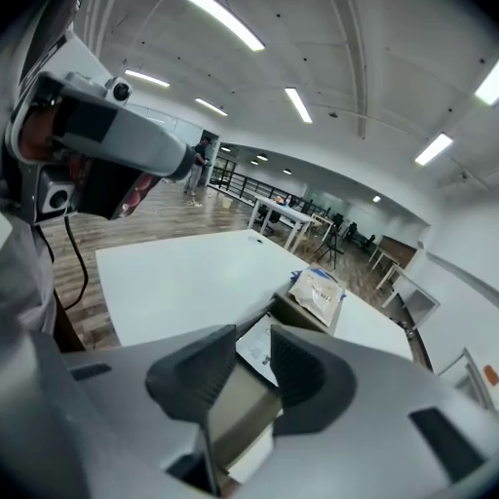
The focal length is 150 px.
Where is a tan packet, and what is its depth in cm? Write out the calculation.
Location: (320, 291)
Edge pixels: (298, 276), (338, 308)
Apparent size = √((338 - 298)² + (308 - 276)²) = 51 px
Physical size ≈ 9.4 cm
Distance = focal length · physical size / apparent size = 150 · 9.4 / 51 = 27.6 cm
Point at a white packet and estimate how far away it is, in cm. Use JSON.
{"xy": [255, 350], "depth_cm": 18.6}
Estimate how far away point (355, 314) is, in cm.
38.0
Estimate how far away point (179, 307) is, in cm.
22.2
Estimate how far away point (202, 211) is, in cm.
300.5
